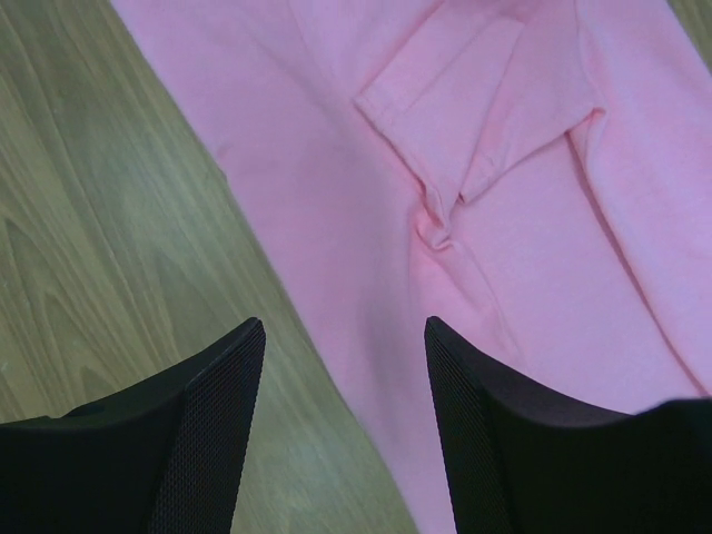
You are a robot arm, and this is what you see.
depth order the spot at pixel (x=72, y=431) vs the spot at pixel (x=450, y=240) - farther: spot at pixel (x=450, y=240)
the spot at pixel (x=570, y=352) → the spot at pixel (x=72, y=431) length (cm): 23
front-most of the spot at pixel (x=453, y=463), the spot at pixel (x=411, y=205): spot at pixel (x=453, y=463)
est. distance the spot at pixel (x=325, y=324) to the spot at pixel (x=453, y=463) (cm): 13
the spot at pixel (x=325, y=324) depth (from camera) (cm): 23
distance from the spot at pixel (x=411, y=205) to the spot at pixel (x=476, y=221) (cm): 4
